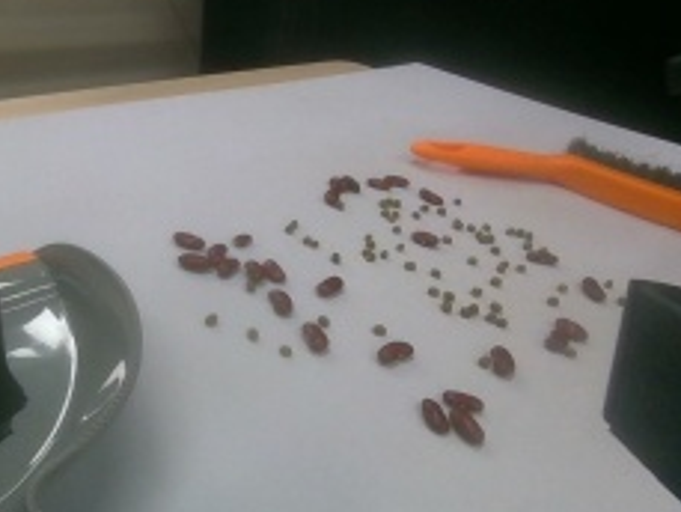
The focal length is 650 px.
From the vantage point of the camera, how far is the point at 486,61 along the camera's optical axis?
3.543 ft

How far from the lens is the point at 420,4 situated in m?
1.213

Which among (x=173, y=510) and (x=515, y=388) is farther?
(x=515, y=388)

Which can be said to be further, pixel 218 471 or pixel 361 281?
pixel 361 281

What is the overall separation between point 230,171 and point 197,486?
0.244 meters

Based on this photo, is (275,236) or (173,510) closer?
(173,510)

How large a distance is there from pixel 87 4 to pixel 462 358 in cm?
155.0

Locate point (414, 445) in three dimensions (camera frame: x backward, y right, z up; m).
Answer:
(-0.225, 0.024, -0.064)

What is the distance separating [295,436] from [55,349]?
9.5 centimetres

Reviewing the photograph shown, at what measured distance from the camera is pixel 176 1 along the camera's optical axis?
1680 mm

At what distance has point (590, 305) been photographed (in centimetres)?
33.3

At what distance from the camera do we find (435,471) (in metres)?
0.216

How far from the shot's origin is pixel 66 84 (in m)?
1.559

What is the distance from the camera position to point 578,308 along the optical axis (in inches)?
12.96

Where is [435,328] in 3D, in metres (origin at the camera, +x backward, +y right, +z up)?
(-0.288, 0.040, -0.032)

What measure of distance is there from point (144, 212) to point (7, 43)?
1355mm

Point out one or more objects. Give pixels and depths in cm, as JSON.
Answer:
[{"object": "dustpan", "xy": [60, 340], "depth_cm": 23.2}, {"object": "brush", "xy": [596, 180], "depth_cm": 45.9}]

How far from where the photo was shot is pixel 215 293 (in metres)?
0.280
